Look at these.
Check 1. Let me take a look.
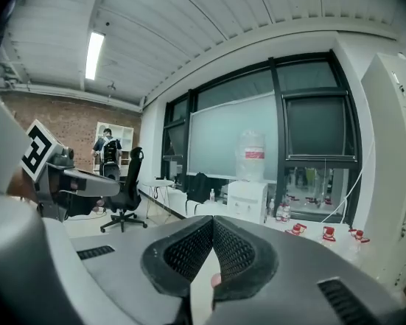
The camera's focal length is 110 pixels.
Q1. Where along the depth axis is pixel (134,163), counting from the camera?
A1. 1.3m.

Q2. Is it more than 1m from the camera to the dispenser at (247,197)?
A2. No.

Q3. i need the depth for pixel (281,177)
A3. 1.1m.

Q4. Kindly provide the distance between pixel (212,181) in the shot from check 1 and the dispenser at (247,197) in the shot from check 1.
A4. 1.1m.

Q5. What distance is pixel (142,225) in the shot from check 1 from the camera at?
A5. 1.5m.

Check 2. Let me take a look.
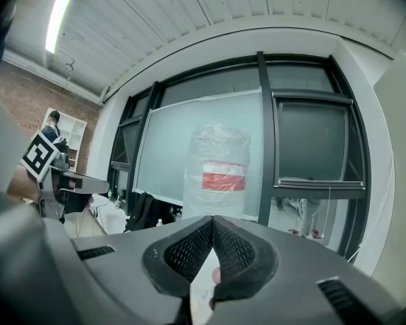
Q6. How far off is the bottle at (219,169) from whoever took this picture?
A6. 0.4m.

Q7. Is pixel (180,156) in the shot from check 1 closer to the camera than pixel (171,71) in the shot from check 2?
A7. No.

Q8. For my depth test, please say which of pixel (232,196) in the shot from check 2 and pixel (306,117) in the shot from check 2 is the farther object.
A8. Pixel (306,117) in the shot from check 2.

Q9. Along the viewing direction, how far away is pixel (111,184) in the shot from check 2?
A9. 1.9m.

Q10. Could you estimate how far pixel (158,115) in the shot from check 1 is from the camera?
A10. 2.7m.

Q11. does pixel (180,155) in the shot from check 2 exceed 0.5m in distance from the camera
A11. Yes.

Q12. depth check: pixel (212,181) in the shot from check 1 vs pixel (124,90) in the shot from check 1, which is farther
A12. Pixel (124,90) in the shot from check 1.

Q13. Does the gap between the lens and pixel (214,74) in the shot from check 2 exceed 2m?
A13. No.

